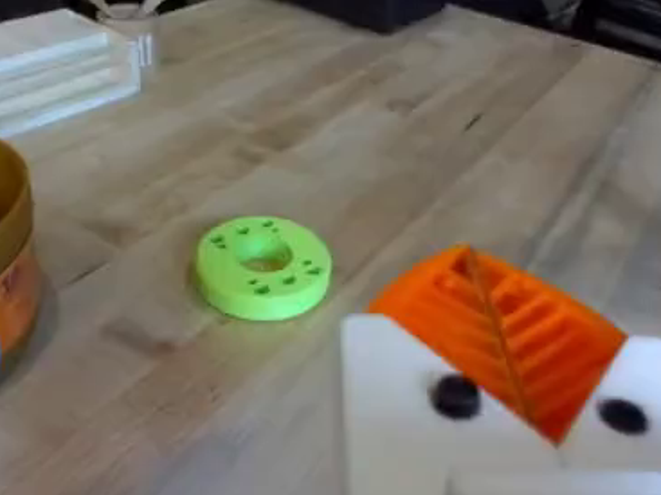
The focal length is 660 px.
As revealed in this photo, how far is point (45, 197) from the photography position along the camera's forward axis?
47.8cm

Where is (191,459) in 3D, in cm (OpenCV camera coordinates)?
(-6.8, 10.4, 31.9)

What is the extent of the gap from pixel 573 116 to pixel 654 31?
1.182 metres

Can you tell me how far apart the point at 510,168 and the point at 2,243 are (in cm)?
43.1

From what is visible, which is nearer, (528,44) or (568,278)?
(568,278)

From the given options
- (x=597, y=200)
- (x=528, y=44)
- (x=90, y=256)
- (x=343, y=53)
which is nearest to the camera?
(x=90, y=256)

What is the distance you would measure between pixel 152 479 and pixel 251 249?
0.167 m

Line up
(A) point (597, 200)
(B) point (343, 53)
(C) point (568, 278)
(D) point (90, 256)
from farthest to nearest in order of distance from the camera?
1. (B) point (343, 53)
2. (A) point (597, 200)
3. (C) point (568, 278)
4. (D) point (90, 256)

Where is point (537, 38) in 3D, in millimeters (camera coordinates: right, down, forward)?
(272, -275, 871)

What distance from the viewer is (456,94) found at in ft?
2.307

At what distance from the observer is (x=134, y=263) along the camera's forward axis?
42.9cm

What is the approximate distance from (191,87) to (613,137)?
0.421 m

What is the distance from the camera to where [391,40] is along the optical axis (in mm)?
812

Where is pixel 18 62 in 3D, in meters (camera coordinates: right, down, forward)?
(-0.261, -0.155, 0.538)

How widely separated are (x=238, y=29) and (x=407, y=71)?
215mm

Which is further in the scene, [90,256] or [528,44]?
[528,44]

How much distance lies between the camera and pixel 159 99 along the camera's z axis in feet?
2.044

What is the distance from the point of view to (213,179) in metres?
0.522

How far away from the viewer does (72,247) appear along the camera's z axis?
43.6 centimetres

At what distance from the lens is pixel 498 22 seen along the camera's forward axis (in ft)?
2.979

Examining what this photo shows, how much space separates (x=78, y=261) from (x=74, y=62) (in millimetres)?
239

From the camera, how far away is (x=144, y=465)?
0.313 metres

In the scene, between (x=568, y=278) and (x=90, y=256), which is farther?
(x=568, y=278)
